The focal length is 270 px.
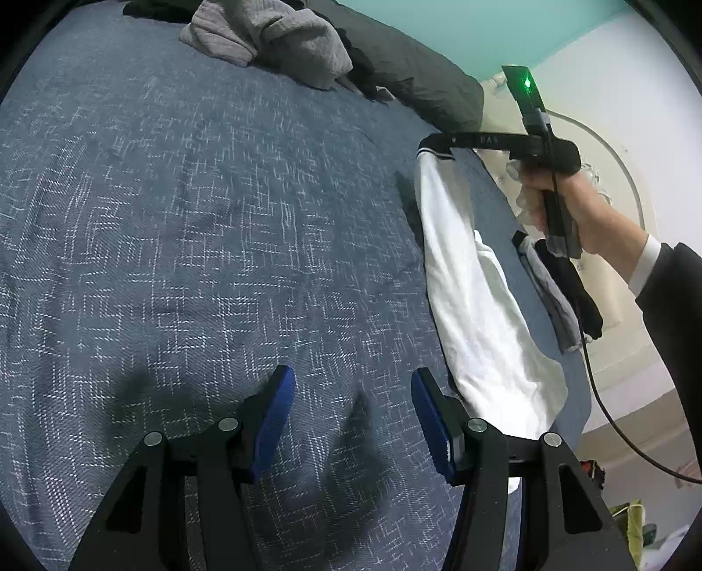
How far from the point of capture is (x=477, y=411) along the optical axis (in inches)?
9.15

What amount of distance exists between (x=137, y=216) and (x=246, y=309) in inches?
3.71

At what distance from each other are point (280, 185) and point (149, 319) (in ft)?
0.509

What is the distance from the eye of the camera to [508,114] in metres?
1.035

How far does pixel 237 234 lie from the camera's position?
0.169 meters

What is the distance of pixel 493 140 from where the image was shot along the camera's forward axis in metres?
0.211

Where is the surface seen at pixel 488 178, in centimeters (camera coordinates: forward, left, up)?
(107.0, -64.9, 56.0)

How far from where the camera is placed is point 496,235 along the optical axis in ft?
2.241

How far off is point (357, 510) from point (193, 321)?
0.148 metres

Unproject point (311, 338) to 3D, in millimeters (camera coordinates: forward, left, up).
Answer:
(176, 26, -28)

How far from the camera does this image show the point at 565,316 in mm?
615

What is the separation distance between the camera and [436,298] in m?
0.280

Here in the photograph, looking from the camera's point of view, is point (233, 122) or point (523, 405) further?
point (523, 405)

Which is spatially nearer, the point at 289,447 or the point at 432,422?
the point at 432,422

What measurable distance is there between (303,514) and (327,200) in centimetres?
25.2

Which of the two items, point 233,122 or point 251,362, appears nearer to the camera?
point 251,362

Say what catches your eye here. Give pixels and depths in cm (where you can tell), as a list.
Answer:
- cable [600, 402]
- blue bed [197, 219]: 15.1 cm
- dark duvet [412, 79]: 77.9 cm

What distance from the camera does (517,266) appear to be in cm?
67.5
